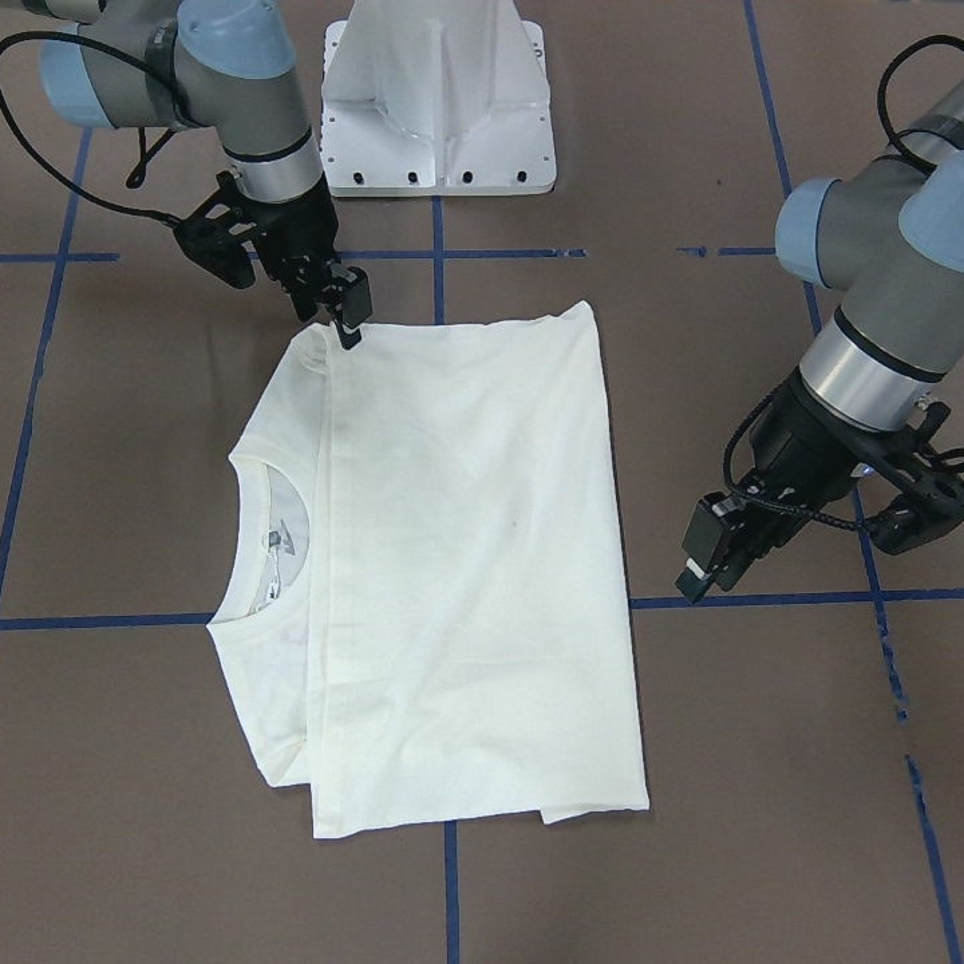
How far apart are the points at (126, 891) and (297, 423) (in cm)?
42.7
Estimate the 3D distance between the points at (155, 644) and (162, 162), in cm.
55.1
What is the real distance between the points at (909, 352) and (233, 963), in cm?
64.8
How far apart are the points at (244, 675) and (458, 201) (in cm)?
56.1
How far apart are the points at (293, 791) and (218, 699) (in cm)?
10.4
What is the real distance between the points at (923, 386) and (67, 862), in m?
0.716
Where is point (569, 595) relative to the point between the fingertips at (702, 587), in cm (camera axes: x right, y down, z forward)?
-8.9, 2.3, 14.6
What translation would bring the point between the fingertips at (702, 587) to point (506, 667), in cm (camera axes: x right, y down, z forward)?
-14.6, 8.2, 11.2
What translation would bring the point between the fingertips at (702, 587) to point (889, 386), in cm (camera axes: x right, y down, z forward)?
7.5, -13.2, -15.5
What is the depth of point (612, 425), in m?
0.910
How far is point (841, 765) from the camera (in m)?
0.791
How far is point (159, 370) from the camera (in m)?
0.923
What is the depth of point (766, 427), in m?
0.593
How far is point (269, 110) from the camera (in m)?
0.707
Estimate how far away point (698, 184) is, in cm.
106.1
